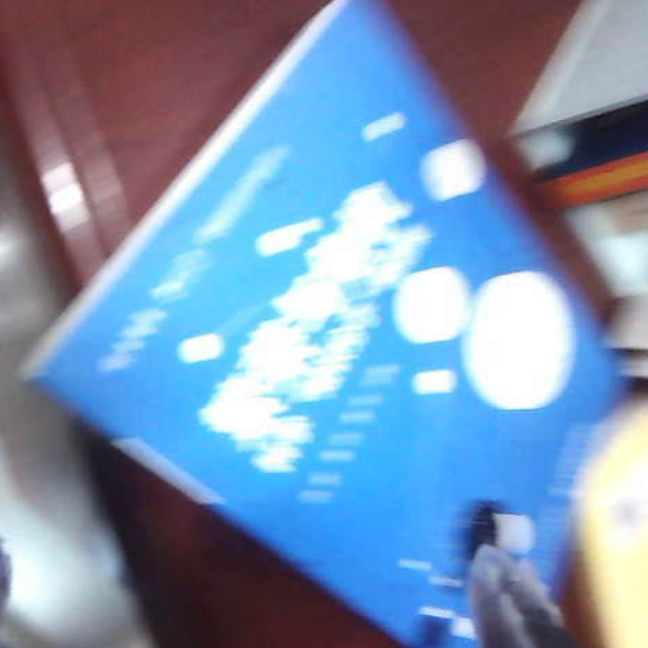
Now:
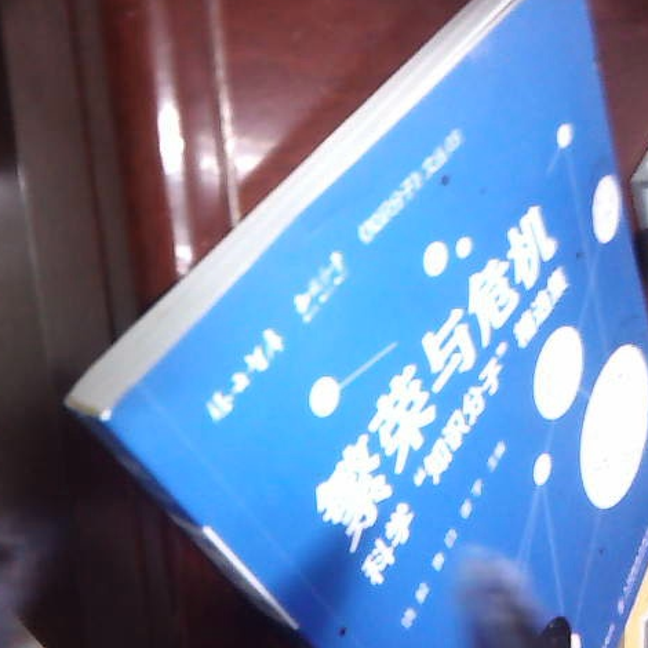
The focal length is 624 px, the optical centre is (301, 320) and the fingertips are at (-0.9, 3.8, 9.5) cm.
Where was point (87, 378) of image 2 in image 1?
[28, 356]
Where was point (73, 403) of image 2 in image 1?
[19, 373]
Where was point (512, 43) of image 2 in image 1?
[316, 71]
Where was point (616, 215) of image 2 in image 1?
[478, 170]
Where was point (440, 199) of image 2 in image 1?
[273, 198]
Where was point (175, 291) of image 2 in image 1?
[82, 297]
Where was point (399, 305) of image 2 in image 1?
[250, 278]
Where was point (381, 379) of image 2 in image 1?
[244, 333]
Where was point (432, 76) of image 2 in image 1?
[248, 115]
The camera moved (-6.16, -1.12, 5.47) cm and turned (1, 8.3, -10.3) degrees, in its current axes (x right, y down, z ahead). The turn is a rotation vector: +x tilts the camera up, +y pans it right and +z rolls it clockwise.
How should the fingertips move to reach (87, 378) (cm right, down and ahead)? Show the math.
Same point in image 1: (28, 356)
Lens distortion: small
Corrected for the turn = (28, 356) rotated by (-1, -8.3, 10.3) degrees = (-91, 308)
Shift in x = -91 − 87 = -178 px
Pixels from centre = -91 − 301 = -392 px
Depth = (focal length × move right − pixels from centre × move ahead) / shift = (624 × (-6.16) − (-392) × 5.47) / (-178) = (-3843.84 − (-2144.24)) / (-178) = -1699.6 / (-178) = 9.5 cm
Right of the camera = (x − centre x) × depth / focal length = (87 − 301) × 9.5 / 624 = -3.3 cm
Down from the camera = (y − centre y) × depth / focal length = (378 − 320) × 9.5 / 624 = 0.9 cm
Offset = (right, down, depth) − fingertips = (-3.3, 0.9, 9.5) − (-0.9, 3.8, 9.5) = (-2.4, -2.9, 0.0) cm
Between the fingers? no
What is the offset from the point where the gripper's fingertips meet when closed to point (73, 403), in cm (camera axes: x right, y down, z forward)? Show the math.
Same point in image 1: (19, 373)
Lens distortion: small
Corrected for the turn = (19, 373) rotated by (-1, -8.3, 10.3) degrees = (-105, 325)
Shift in x = -105 − 73 = -178 px
Pixels from centre = -105 − 301 = -406 px
Depth = (focal length × move right − pixels from centre × move ahead) / shift = (624 × (-6.16) − (-406) × 5.47) / (-178) = (-3843.84 − (-2220.82)) / (-178) = -1623.02 / (-178) = 9.1 cm
Right of the camera = (x − centre x) × depth / focal length = (73 − 301) × 9.1 / 624 = -3.3 cm
Down from the camera = (y − centre y) × depth / focal length = (403 − 320) × 9.1 / 624 = 1.2 cm
Offset = (right, down, depth) − fingertips = (-3.3, 1.2, 9.1) − (-0.9, 3.8, 9.5) = (-2.4, -2.6, -0.4) cm
Between the fingers? no
